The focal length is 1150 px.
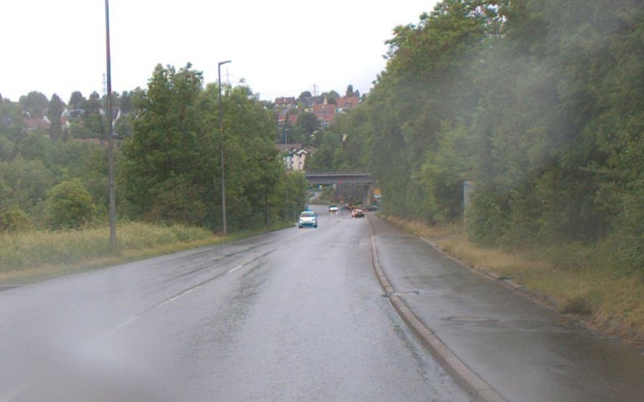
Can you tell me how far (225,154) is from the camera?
6772 centimetres

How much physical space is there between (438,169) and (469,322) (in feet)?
131

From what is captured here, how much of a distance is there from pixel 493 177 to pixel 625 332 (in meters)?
20.4

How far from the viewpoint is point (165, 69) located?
225ft

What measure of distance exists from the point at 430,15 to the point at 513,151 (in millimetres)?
45586

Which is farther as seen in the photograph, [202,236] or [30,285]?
[202,236]

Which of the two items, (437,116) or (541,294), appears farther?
(437,116)

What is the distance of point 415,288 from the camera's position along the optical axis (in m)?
21.2

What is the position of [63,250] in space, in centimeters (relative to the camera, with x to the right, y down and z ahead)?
(-729, 134, 3180)

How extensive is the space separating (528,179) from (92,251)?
14395 mm

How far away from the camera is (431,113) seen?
197 ft

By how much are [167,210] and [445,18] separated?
20361 mm

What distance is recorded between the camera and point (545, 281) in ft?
66.0

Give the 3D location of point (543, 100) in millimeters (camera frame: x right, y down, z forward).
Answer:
(4476, -1944, 23766)

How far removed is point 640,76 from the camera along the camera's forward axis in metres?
15.1

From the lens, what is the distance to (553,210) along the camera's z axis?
24.3 m

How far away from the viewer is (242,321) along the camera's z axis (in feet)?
51.6

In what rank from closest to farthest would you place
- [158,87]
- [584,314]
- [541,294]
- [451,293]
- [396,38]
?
[584,314], [541,294], [451,293], [158,87], [396,38]

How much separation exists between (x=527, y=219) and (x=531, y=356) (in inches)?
604

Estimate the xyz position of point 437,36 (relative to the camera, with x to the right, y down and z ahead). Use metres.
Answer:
(5.81, -7.97, 58.96)

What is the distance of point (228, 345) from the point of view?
13.2 metres

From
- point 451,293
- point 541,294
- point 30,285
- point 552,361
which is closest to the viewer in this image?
point 552,361
